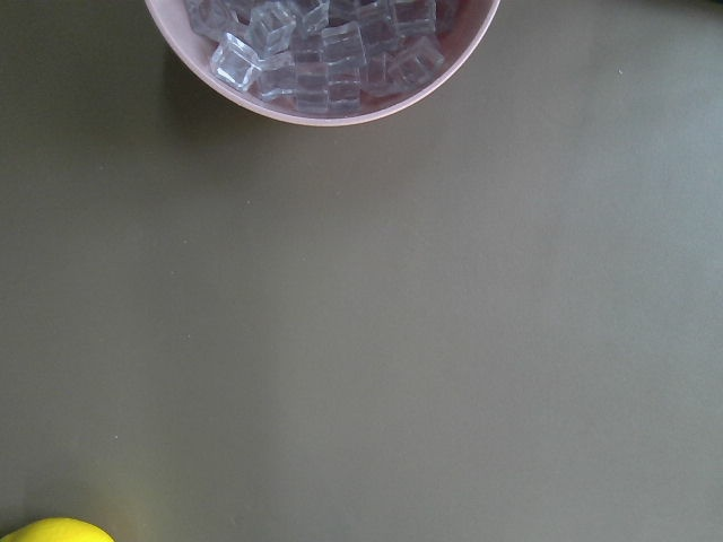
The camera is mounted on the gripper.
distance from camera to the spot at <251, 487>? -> 16 in
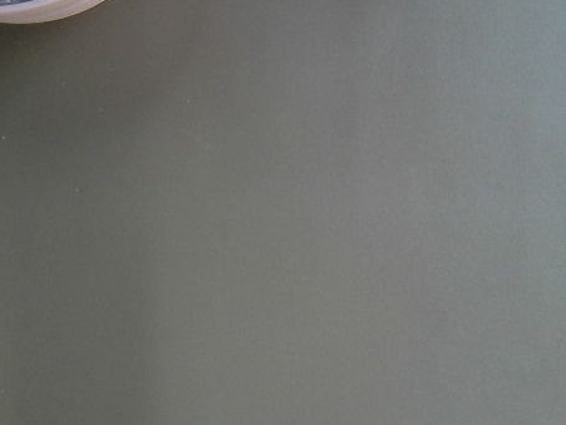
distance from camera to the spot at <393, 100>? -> 15 in
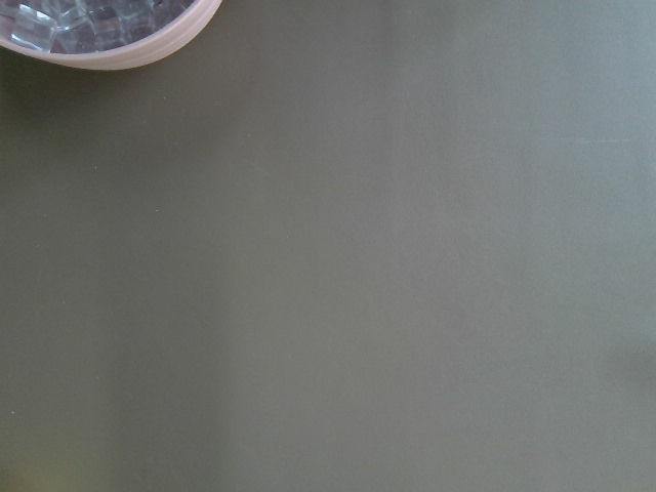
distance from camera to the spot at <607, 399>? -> 15 in
